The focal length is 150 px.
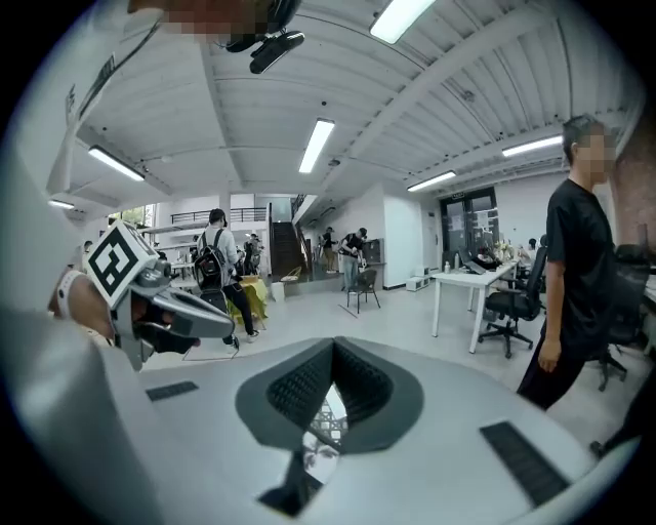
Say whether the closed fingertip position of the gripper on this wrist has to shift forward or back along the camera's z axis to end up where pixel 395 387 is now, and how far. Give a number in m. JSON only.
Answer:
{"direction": "back", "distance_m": 0.054}

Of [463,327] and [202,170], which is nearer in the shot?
[463,327]

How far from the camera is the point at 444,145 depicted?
6.793 feet

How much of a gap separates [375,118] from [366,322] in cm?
294.6

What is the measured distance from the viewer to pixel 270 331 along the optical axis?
6.692ft

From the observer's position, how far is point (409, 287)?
358.7 cm

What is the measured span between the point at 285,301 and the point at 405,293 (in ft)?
9.14

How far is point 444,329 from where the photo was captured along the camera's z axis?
1.67 metres

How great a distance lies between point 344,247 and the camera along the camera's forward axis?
336.8 centimetres

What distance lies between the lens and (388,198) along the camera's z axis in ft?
12.10

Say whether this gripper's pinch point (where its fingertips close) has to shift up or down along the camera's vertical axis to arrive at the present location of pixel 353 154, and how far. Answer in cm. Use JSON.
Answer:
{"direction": "up", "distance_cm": 186.0}

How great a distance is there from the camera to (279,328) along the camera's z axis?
2.14 meters

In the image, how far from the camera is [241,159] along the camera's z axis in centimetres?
237.3

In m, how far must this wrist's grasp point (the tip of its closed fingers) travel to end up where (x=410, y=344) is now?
1.92

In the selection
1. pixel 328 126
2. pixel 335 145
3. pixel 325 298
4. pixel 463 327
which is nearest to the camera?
pixel 328 126

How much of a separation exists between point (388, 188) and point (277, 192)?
291.2cm

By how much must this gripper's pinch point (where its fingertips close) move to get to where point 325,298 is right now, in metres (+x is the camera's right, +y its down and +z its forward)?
(-0.177, 0.824, 3.358)

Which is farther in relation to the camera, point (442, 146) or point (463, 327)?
point (442, 146)

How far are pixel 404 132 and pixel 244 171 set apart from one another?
126.43 inches

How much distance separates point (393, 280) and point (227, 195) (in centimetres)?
461.4

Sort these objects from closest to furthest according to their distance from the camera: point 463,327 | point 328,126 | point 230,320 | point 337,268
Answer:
point 230,320
point 328,126
point 463,327
point 337,268

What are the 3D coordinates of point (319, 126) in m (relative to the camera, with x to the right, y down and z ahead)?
(-0.158, -1.485, 1.396)

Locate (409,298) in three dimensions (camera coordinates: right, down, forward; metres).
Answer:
(1.604, 0.812, 3.030)

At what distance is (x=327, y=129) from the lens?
1454 mm

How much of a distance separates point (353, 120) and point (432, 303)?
3336mm

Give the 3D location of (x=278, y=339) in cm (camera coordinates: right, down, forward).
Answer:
(-72.2, 103.9, 183.1)

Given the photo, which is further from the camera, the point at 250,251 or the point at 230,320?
the point at 250,251
